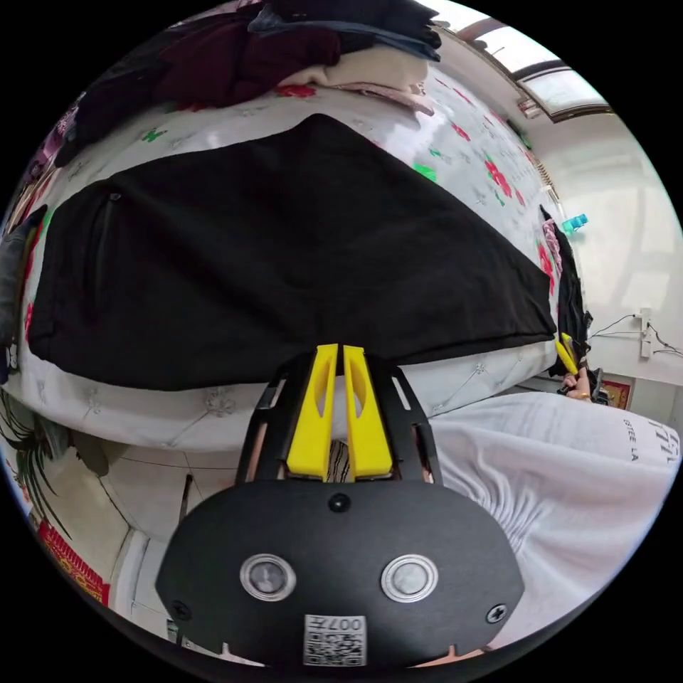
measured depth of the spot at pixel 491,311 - 10.1 in.
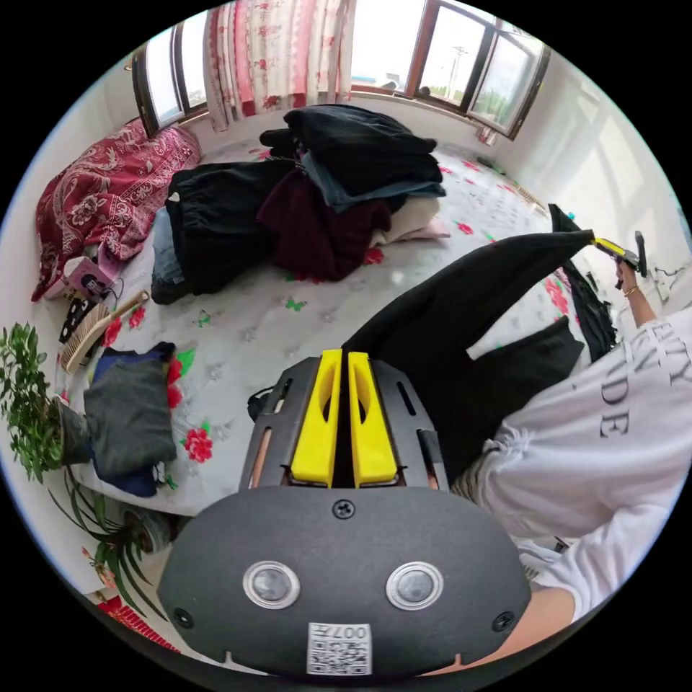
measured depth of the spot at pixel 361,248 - 17.3 in.
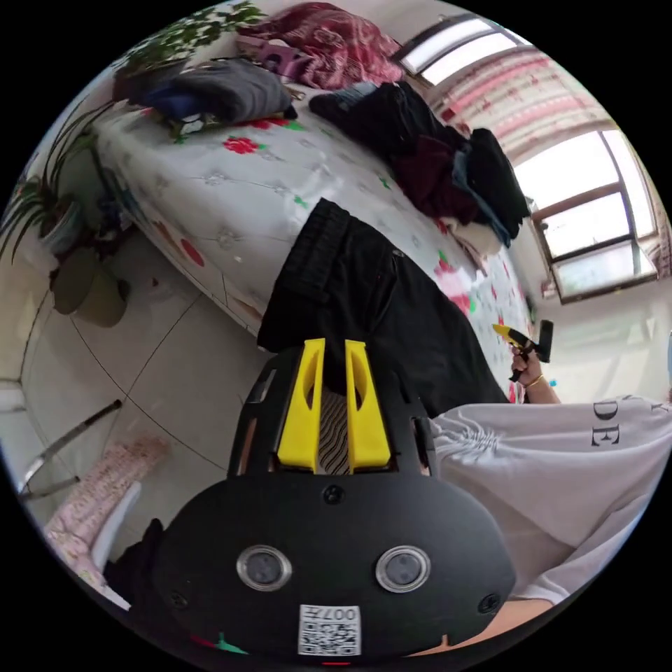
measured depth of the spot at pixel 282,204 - 9.7 in.
